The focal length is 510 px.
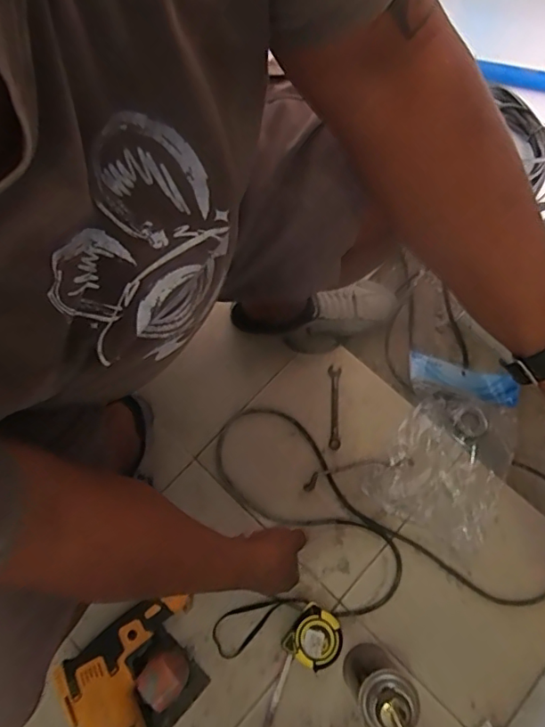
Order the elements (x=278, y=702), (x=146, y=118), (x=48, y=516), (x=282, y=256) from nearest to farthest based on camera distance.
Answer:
(x=146, y=118) < (x=48, y=516) < (x=282, y=256) < (x=278, y=702)

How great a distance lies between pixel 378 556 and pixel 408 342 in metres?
0.36

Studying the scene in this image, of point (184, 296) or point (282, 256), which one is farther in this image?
point (282, 256)

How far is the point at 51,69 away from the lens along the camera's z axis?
20.8 cm

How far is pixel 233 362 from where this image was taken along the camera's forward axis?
86.0 centimetres

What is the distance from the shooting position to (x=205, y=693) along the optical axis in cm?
71.0

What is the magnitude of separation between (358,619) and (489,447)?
0.34 meters

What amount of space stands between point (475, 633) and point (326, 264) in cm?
57.3

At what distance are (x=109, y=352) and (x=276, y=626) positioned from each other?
570 mm

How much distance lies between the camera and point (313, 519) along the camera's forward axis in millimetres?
777

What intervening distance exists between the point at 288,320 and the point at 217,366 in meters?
0.16

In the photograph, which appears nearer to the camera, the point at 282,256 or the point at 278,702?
the point at 282,256

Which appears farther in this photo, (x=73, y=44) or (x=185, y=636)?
(x=185, y=636)

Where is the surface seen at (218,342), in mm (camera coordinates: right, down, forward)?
(-92, -36, 873)

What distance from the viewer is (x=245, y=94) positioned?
1.011 feet

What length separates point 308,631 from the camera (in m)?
0.70

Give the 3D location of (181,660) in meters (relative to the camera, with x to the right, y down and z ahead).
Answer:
(-0.125, 0.407, 0.705)

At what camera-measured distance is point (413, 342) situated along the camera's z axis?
907 mm

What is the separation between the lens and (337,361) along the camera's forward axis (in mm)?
845

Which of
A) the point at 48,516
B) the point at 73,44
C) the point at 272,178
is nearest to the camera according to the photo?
the point at 73,44

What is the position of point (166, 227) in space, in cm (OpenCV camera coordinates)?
(-6.6, -8.4, 31.9)

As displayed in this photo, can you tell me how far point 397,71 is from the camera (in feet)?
1.03
